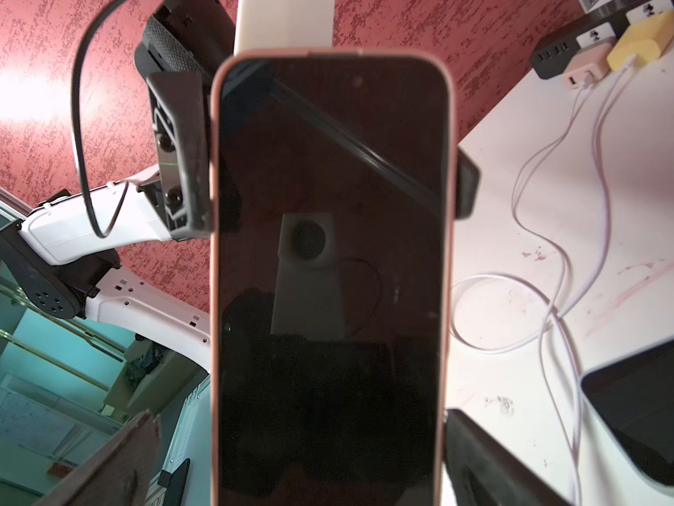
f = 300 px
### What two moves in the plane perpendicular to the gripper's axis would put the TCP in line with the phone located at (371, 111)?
right 0.021 meters, up 0.085 meters

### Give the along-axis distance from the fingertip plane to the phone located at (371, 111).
0.028 meters

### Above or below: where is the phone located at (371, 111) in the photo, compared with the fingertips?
above

